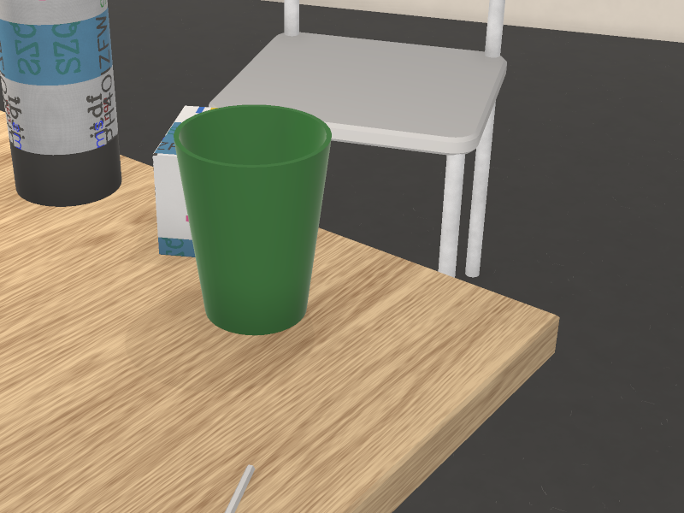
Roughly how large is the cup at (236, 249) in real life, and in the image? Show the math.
Physical size ~ 13.3 cm
Opposite edges: (225, 329), (257, 105)
Size in pixels = sqrt((257 - 225)**2 + (329 - 105)**2) = 226 px
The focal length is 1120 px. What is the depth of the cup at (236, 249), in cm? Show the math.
Depth = focal length * physical size / size in pixels = 1120 * 13.3 / 226 = 65.9 cm
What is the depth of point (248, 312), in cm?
64.4
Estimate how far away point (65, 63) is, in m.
0.74
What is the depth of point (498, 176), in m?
2.67
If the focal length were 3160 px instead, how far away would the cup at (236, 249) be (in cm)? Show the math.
Depth = focal length * physical size / size in pixels = 3160 * 13.3 / 226 = 186.0 cm
